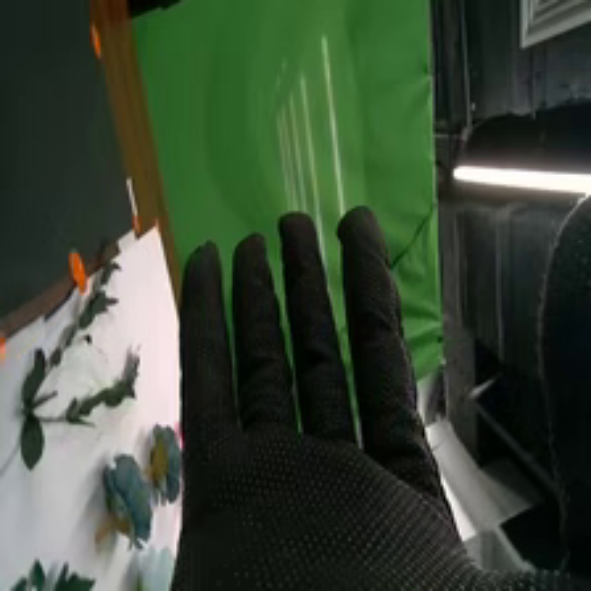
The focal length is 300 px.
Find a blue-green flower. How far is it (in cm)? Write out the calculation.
Position in the image: (125, 492)
Edge pixels: (106, 500), (149, 503)
Span in the image = sqrt((149 - 106)^2 + (503 - 500)^2) = 43 px
Actual span ≈ 3.0 cm
Depth = focal length * actual span / span in the image = 300 * 3.0 / 43 = 20.9 cm
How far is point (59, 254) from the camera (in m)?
0.212
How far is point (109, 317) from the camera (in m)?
0.257
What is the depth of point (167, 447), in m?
0.277
